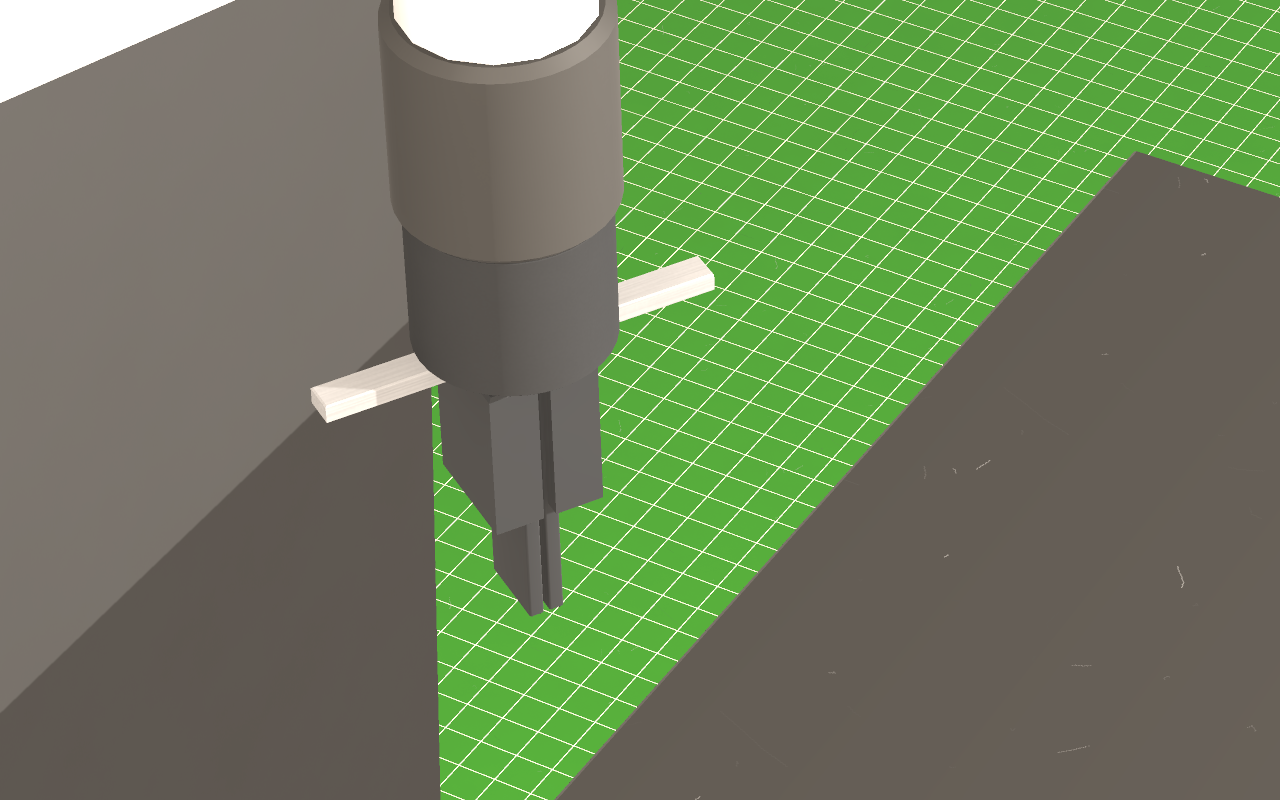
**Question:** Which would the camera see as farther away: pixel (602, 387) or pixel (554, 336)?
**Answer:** I think pixel (602, 387).

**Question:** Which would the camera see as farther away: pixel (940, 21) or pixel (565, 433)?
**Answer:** I think pixel (940, 21).

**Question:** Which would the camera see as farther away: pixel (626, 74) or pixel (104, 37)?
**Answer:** I think pixel (626, 74).

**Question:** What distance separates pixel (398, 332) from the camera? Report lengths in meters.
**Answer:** It's 2.2 meters away.

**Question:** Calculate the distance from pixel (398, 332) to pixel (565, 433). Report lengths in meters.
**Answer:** I get 0.8 meters.

